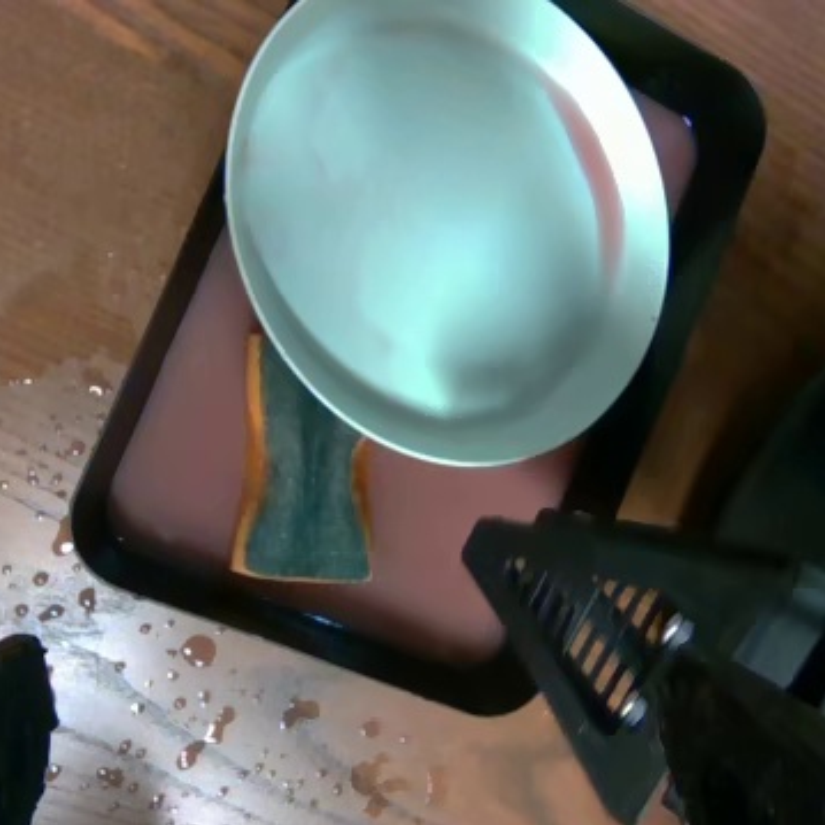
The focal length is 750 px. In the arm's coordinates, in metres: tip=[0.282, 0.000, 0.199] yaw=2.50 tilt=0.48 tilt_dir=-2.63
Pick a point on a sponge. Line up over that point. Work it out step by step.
Sponge: pixel (302, 531)
Spot straight below the gripper: (248, 491)
Error right in the image: about 0.018 m
Error up in the image: about -0.014 m
Image right, in the arm's axes = (cos(yaw), sin(yaw)) = (cos(2.50), sin(2.50)) = (-0.801, 0.598)
Image up, in the arm's axes = (-sin(yaw), cos(yaw)) = (-0.598, -0.801)
Move = error right * image right + error up * image up = 0.018 * (-0.801, 0.598) + (-0.014) * (-0.598, -0.801) = (-0.006, 0.022) m
Goal = tip + move = (0.282, 0.000) + (-0.006, 0.022) = (0.276, 0.022) m
Length of the move = sqrt((-0.006)^2 + 0.022^2) = 0.023 m
Lined up to begin with (within 0.02 m)? 0.023 >= 0.02, so no
